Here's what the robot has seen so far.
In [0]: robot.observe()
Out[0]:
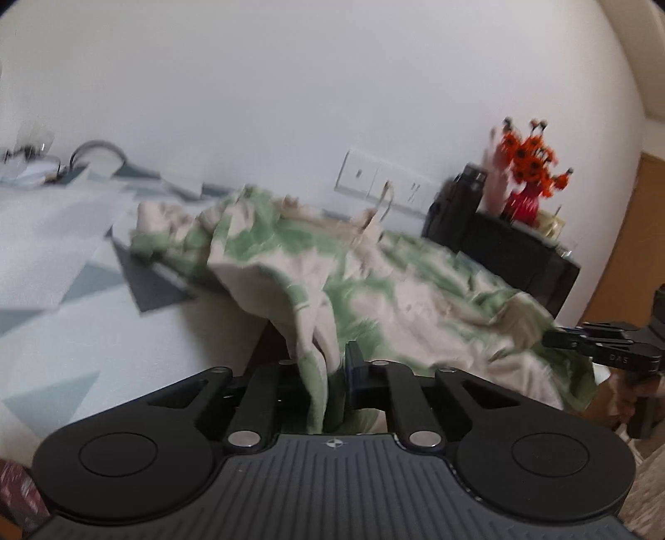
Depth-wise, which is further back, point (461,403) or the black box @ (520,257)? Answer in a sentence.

The black box @ (520,257) is deeper.

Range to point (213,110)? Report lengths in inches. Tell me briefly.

Somewhere near 20.6 in.

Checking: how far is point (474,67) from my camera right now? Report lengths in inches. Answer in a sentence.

I'd say 25.6 in.

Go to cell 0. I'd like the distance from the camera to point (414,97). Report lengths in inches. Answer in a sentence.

Its depth is about 25.6 in.

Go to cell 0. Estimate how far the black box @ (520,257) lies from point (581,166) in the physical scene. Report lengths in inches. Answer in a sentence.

It's about 32.2 in.

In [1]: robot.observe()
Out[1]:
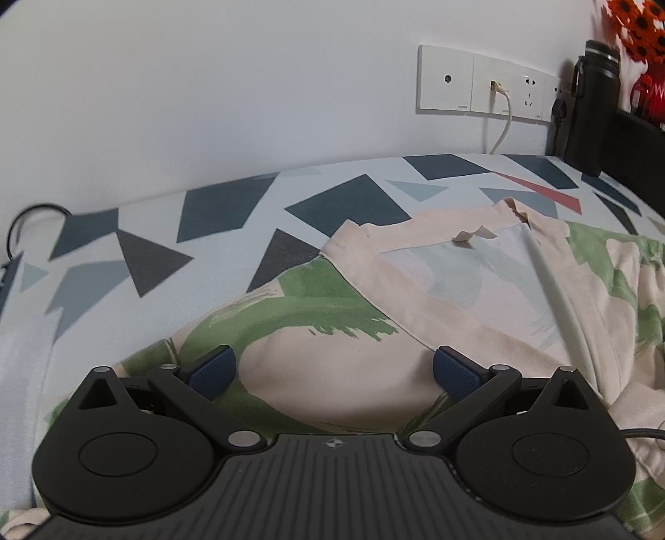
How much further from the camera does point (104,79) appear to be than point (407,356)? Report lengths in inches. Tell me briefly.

Around 2.6 in deeper.

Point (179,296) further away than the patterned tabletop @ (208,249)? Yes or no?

No

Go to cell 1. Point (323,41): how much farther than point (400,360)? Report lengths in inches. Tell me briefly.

Estimated 4.7 in.

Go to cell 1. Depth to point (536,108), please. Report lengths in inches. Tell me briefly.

Roughly 14.7 in.

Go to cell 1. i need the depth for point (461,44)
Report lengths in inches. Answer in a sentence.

The depth is 11.7 in.

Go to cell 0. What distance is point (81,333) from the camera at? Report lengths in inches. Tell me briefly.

Looks like 5.4 in.

